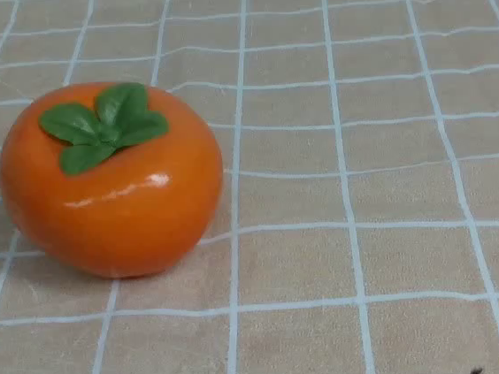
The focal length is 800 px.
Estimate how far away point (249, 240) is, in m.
0.336
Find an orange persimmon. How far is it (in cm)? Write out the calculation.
Position in the image: (111, 178)
Endpoints: (1, 180), (223, 180)
Span in the image = 223 − 1 = 222 px
True span ≈ 8.4 cm
Depth = focal length × true span ÷ span in the image = 800 × 8.4 ÷ 222 = 30.3 cm
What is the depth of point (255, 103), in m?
0.416
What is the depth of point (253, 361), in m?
0.290
